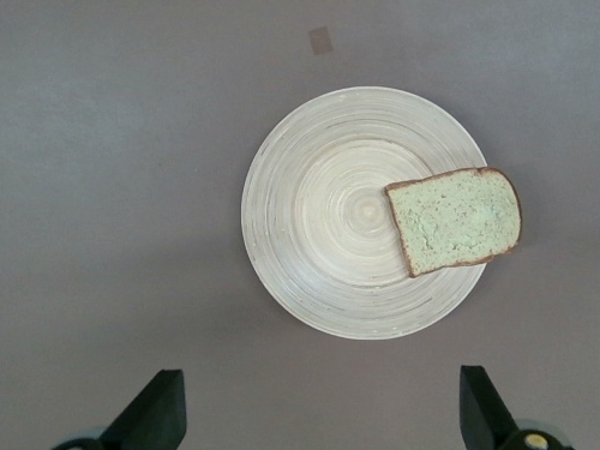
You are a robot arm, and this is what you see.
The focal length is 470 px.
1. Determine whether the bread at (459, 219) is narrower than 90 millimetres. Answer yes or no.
No.
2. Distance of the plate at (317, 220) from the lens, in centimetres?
58
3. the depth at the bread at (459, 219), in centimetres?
53
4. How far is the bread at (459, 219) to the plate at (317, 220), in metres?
0.17
